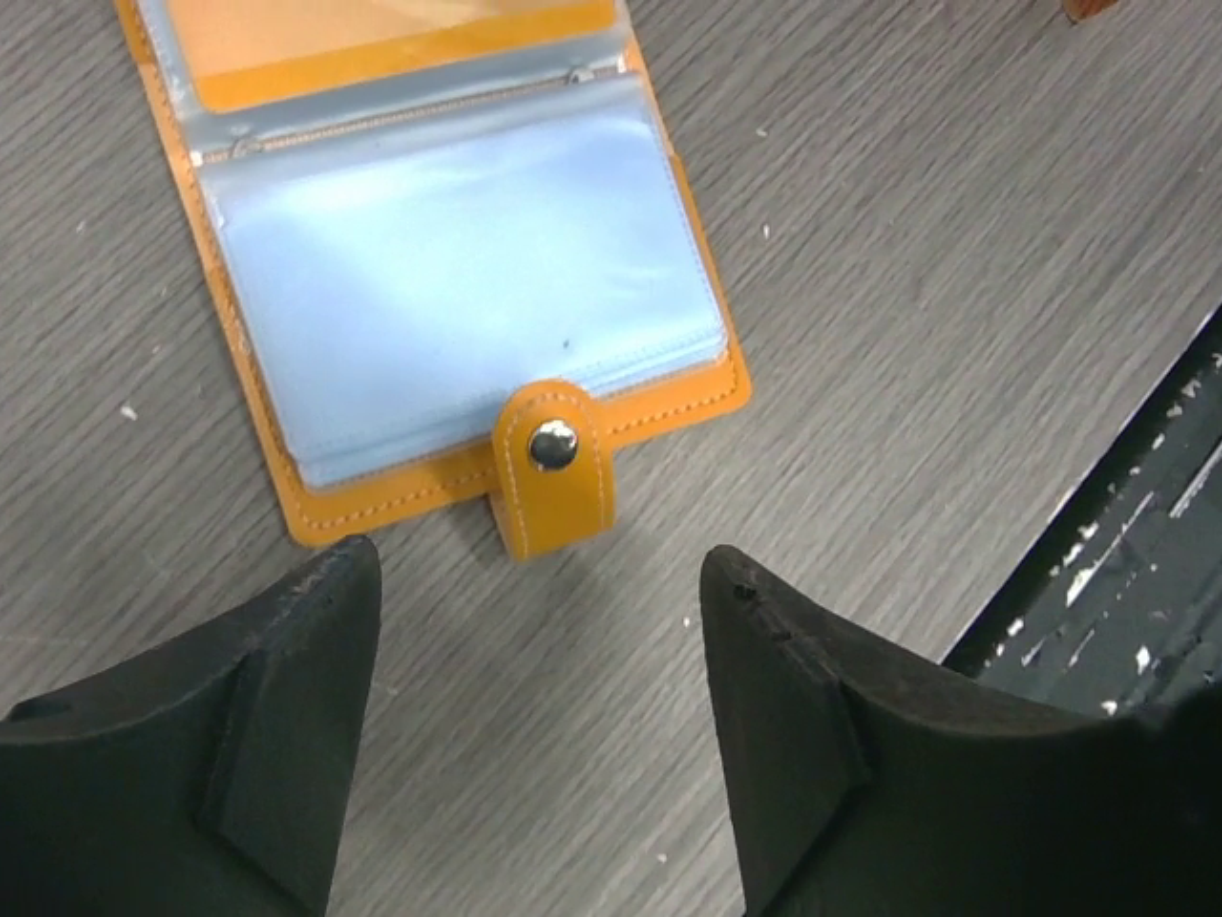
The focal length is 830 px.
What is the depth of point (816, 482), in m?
0.20
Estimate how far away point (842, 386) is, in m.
0.20
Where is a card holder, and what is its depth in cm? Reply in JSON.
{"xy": [470, 304], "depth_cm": 16.4}
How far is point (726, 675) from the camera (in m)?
0.13
